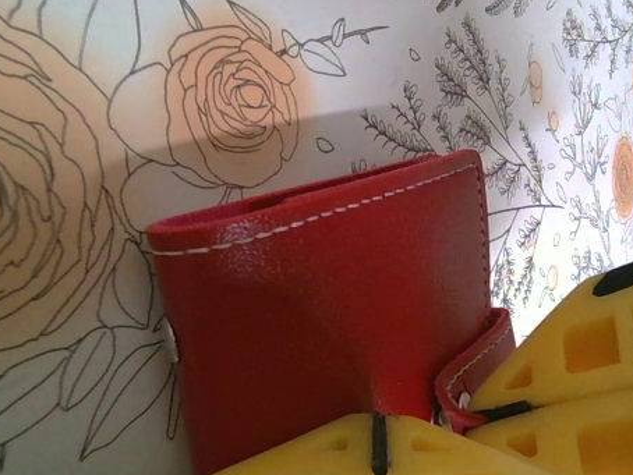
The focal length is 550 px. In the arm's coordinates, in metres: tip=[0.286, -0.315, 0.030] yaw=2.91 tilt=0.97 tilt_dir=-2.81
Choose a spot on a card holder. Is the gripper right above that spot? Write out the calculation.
Card holder: at (324, 304)
Going straight down, the gripper lands at: (314, 422)
Error right in the picture ≈ -0.013 m
Error up in the picture ≈ 0.025 m
Picture right, in the arm's axes = (cos(yaw), sin(yaw)) = (cos(2.91), sin(2.91)) = (-0.973, 0.230)
Picture up, in the arm's axes = (-sin(yaw), cos(yaw)) = (-0.230, -0.973)
Move = error right * picture right + error up * picture up = -0.013 * (-0.973, 0.230) + 0.025 * (-0.230, -0.973) = (0.007, -0.027) m
Target = tip + move = (0.286, -0.315) + (0.007, -0.027) = (0.293, -0.342) m
Length of the move = sqrt(0.007^2 + (-0.027)^2) = 0.028 m
Lined up (within 0.02 m)? 0.028 >= 0.02, so no
